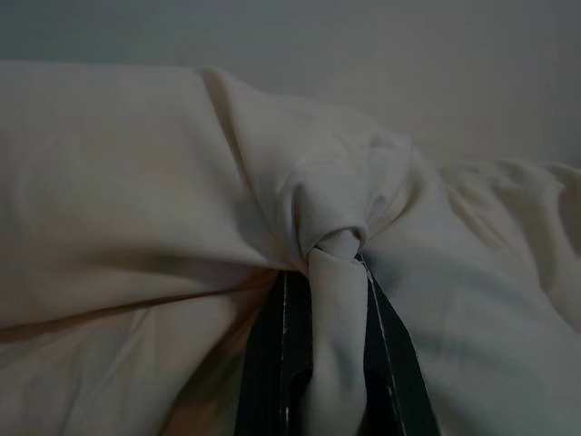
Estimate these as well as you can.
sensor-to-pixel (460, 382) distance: 0.082 m.
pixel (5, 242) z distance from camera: 0.088 m.
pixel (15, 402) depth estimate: 0.091 m.
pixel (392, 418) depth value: 0.062 m.
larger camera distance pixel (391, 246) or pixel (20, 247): Pixel (391, 246).
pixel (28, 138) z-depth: 0.095 m.
